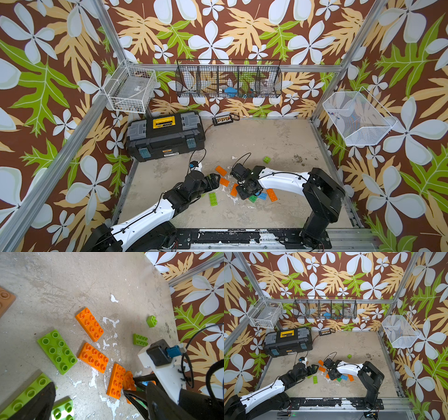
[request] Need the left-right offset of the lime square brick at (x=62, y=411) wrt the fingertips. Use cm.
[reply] 5.7 cm to the left.
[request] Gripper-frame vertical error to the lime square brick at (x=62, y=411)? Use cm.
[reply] 7.6 cm down.
